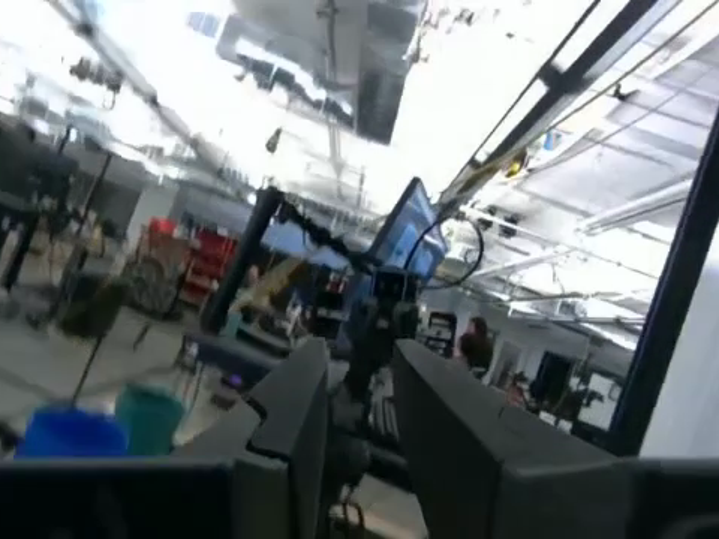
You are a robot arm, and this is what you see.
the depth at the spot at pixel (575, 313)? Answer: ~491 cm.
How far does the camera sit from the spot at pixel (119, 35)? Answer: ~384 cm.
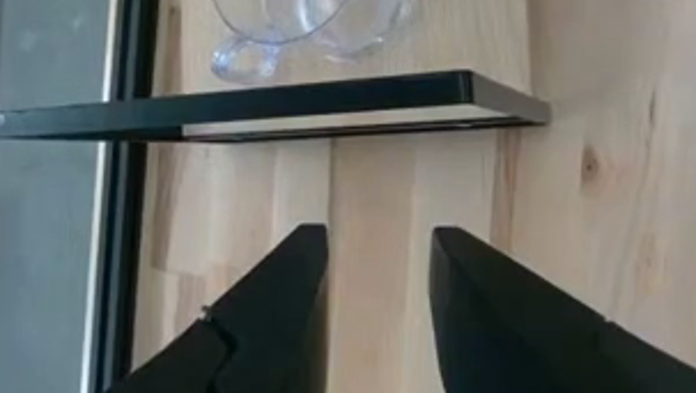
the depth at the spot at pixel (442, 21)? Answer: ~37 cm.
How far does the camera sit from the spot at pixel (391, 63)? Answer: ~38 cm.
